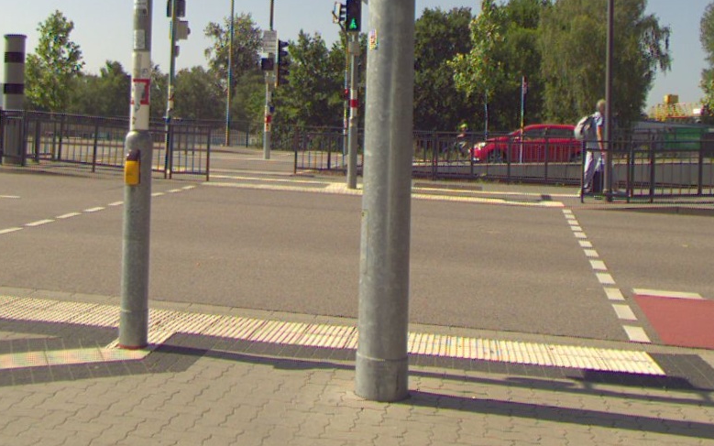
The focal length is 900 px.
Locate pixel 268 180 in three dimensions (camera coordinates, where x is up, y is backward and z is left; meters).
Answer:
(0.70, -15.39, 1.54)

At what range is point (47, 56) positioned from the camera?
1882 inches

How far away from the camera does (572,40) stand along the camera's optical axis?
226 feet

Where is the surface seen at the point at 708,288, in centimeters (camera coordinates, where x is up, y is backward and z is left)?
(-50, -813, -294)

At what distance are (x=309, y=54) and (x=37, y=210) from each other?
60.2 meters

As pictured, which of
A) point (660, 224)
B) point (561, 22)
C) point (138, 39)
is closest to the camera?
point (138, 39)

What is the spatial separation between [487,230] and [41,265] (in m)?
5.35

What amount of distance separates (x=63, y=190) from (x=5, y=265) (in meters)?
5.70

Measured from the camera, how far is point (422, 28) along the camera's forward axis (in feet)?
229

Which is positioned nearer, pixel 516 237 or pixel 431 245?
pixel 431 245

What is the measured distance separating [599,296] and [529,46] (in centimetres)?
6838

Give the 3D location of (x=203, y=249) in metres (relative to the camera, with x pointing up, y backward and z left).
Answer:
(-0.24, -8.40, 1.44)

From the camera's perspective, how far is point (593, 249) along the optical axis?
32.1 ft

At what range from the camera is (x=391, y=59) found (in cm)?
437

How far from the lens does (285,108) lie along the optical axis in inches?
2841

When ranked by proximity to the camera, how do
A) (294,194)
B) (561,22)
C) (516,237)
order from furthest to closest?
(561,22)
(294,194)
(516,237)

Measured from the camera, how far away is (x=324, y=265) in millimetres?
8063

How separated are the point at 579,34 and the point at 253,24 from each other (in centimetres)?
4558

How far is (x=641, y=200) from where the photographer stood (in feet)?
47.3

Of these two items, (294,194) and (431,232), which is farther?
(294,194)

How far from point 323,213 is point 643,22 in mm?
63273

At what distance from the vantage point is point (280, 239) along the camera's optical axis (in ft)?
30.7

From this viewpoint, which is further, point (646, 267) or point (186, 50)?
point (646, 267)
